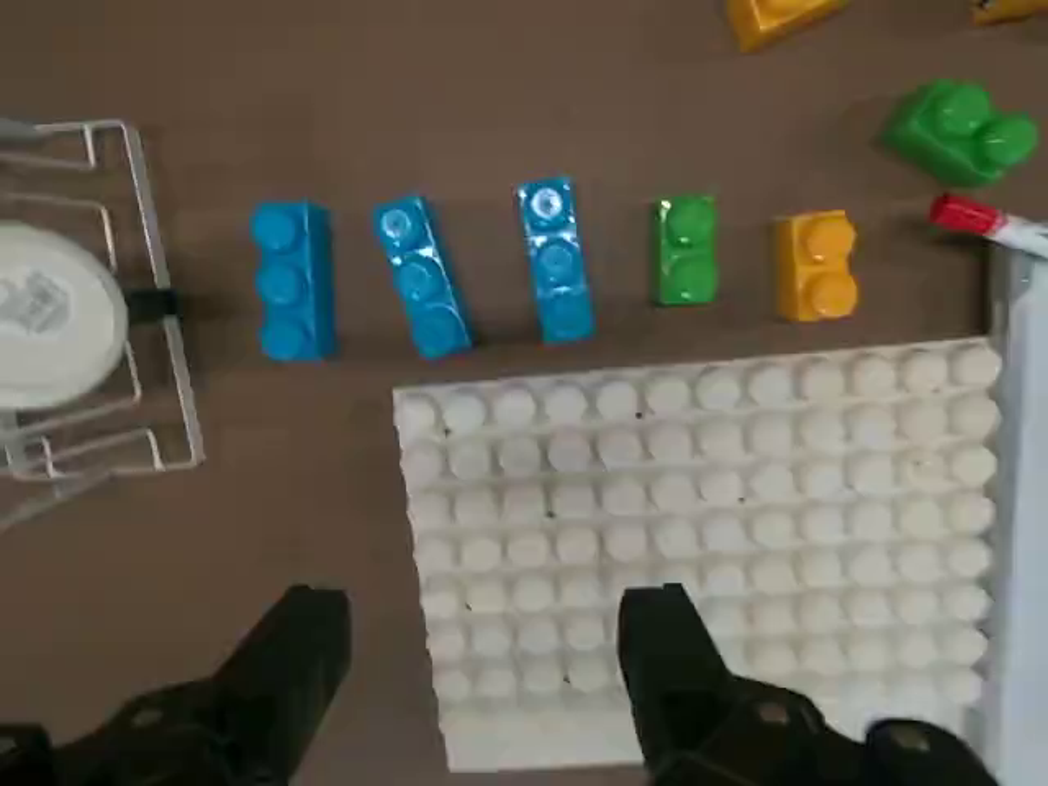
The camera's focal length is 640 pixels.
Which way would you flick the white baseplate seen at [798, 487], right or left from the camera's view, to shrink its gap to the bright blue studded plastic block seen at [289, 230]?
Left
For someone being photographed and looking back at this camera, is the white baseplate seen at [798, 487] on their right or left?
Left
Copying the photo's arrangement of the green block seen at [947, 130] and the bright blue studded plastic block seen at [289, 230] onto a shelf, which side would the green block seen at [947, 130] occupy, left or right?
Right
